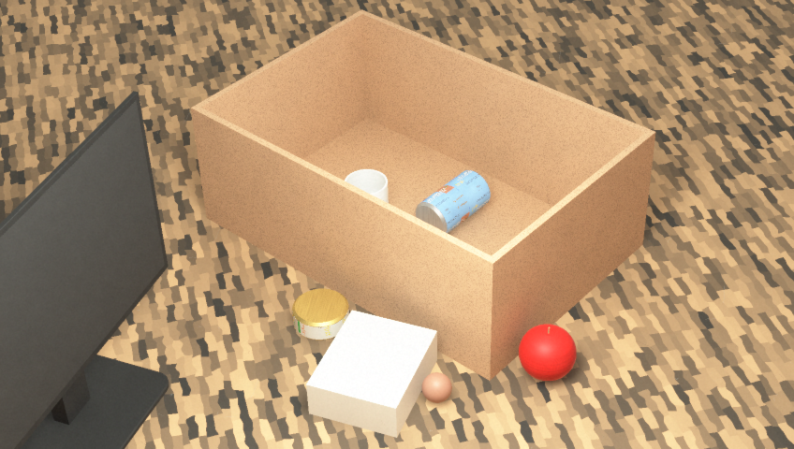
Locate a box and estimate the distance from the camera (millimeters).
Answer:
(373, 373), 1850 millimeters

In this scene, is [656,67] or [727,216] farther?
[656,67]

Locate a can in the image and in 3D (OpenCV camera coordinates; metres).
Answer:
[319,313], at (-0.115, 0.133, 1.986)

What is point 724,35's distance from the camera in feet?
8.72

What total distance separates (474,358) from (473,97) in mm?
514

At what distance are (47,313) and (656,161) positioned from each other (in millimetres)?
1112

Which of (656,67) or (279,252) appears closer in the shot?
(279,252)

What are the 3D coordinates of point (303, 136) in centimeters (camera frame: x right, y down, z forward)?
(-16.3, -15.4, 232.8)

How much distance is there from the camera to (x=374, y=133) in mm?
2412

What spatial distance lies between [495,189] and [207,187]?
0.49 m

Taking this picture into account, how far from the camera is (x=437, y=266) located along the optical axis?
6.120 feet

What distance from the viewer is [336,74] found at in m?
2.33

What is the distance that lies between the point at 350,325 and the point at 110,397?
35.6 centimetres

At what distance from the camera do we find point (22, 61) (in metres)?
2.65

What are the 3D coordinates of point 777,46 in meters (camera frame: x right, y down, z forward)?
(0.748, -0.350, 2.619)

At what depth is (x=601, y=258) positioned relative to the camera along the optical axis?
2046mm

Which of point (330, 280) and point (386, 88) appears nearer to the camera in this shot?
point (330, 280)

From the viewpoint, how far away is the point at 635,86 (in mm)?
2518

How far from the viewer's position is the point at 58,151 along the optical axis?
7.865ft
